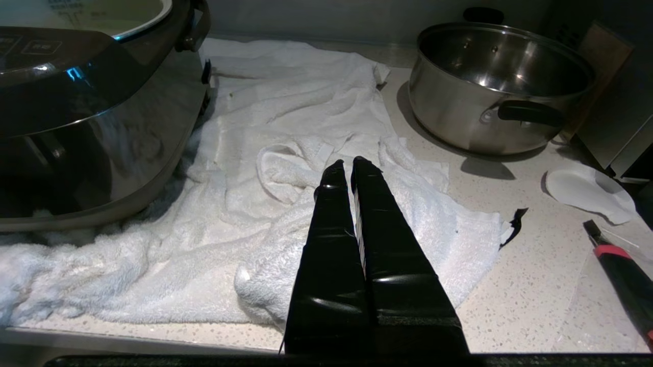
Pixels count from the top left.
**Question:** What's the distance to the towel at (286, 204) from the camera position in inches?
**Answer:** Approximately 15.3 inches.

**Question:** Of the rice cooker at (76, 128) and pixel (105, 269), is the latter farther from the camera?
**Answer:** Yes

**Question:** Depth to pixel (271, 160), please. Use inches.
**Answer:** About 17.0 inches from the camera.

